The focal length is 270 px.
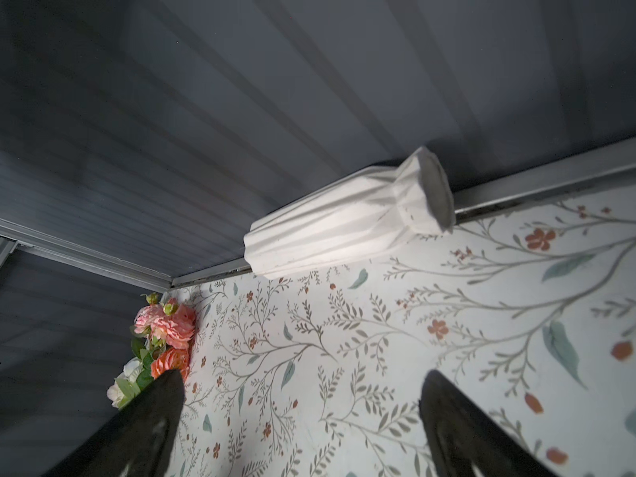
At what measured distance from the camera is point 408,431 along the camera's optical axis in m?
0.207

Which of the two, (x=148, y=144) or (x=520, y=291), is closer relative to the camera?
(x=520, y=291)

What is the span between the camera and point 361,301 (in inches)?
11.06

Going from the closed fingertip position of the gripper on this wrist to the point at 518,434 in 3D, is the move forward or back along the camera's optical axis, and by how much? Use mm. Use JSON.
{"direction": "forward", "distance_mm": 73}

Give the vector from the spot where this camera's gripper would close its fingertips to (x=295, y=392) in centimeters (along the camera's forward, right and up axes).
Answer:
(20.0, -1.9, -10.9)

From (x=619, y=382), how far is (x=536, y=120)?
0.154 m

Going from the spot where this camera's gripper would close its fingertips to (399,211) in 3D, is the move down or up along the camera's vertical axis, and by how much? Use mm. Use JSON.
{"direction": "up", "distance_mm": 68}

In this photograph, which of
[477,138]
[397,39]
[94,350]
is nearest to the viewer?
[397,39]

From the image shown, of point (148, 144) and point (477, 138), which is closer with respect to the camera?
point (477, 138)

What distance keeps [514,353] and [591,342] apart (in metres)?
0.037

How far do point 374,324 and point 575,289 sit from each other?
143mm

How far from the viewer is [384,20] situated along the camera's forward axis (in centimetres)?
15.1

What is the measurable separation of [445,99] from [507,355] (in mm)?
166

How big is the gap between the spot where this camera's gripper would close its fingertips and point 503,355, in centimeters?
15.9

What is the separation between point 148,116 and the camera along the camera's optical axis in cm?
24.0

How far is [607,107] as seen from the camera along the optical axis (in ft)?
0.595

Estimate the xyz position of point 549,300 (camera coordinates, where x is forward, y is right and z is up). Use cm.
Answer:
(18.0, 14.6, -3.7)

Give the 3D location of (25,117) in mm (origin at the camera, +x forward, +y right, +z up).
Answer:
(263, -313, 121)

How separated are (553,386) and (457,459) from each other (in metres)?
0.125

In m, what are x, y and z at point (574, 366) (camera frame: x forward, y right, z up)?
(0.163, 0.144, -0.068)

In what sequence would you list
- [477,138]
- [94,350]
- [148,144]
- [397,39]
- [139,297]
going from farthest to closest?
[139,297] → [94,350] → [148,144] → [477,138] → [397,39]

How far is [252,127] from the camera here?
236 millimetres

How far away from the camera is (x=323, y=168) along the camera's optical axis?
0.901ft

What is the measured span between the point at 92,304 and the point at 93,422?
28.0 centimetres

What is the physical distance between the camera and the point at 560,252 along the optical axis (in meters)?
0.185

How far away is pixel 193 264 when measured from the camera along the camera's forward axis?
66.4cm
